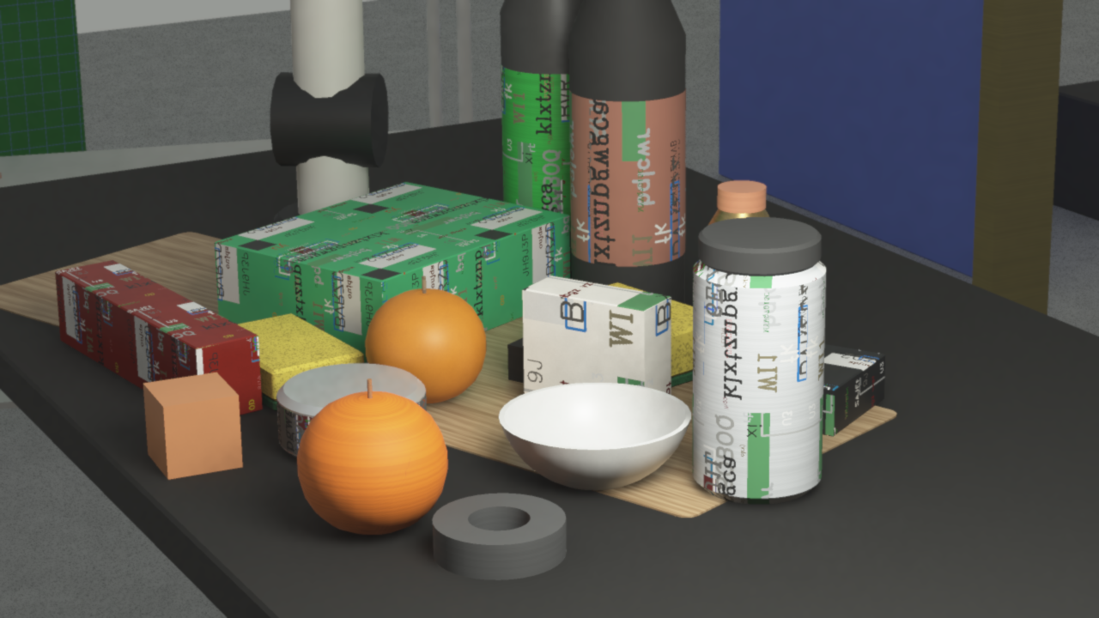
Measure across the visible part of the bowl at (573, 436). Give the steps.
Actual size ≈ 9.5 cm
Opposite edges: (506, 436), (683, 436)
Size in pixels = 683 - 506 = 177 px
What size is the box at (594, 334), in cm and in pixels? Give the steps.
Actual size ≈ 8.9 cm
Opposite edges: (523, 334), (670, 335)
Size in pixels = sqrt((670 - 523)^2 + (335 - 334)^2) = 147 px
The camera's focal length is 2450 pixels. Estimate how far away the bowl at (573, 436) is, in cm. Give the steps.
Depth = focal length * actual size / size in pixels = 2450 * 9.5 / 177 = 131.5 cm
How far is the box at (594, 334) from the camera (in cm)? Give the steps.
Depth = focal length * actual size / size in pixels = 2450 * 8.9 / 147 = 148.3 cm
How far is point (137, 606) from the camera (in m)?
2.834
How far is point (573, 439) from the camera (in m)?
1.385
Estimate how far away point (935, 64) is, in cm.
399.3
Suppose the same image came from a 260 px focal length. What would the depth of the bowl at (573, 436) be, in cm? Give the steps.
Depth = focal length * actual size / size in pixels = 260 * 9.5 / 177 = 14.0 cm
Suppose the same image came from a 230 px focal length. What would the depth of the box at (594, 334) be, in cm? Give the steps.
Depth = focal length * actual size / size in pixels = 230 * 8.9 / 147 = 13.9 cm
